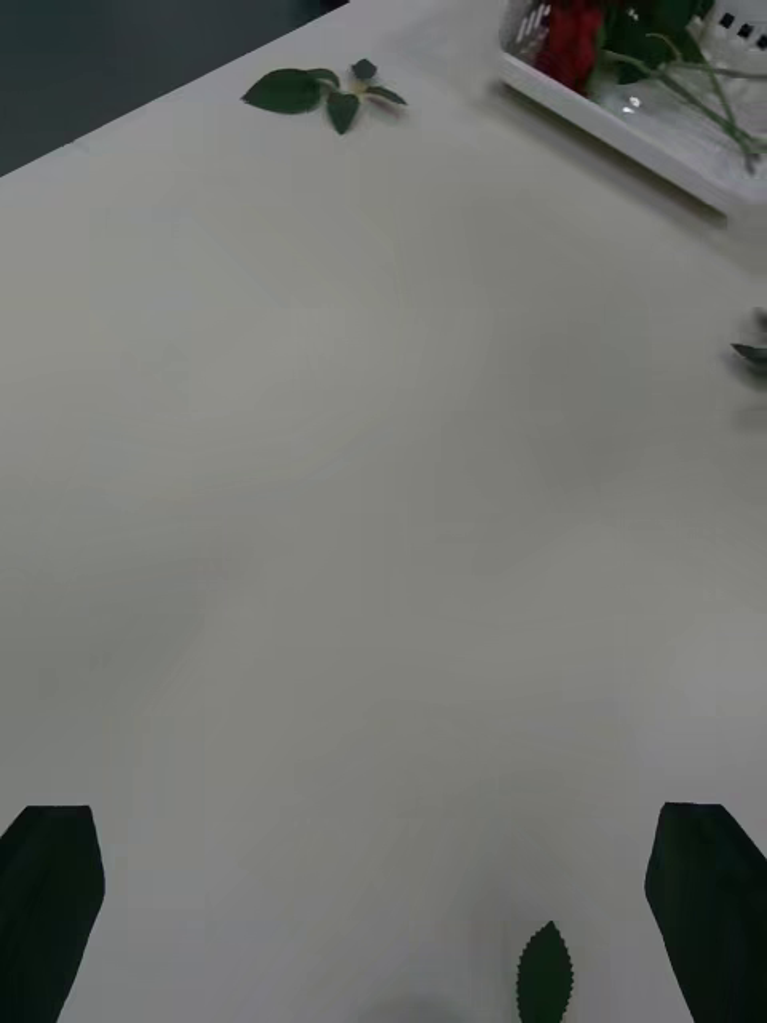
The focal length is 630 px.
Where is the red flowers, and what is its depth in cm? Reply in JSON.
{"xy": [569, 40], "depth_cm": 66.4}
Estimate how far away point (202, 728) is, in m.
0.34
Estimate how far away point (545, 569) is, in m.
0.43
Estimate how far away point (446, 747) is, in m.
0.36
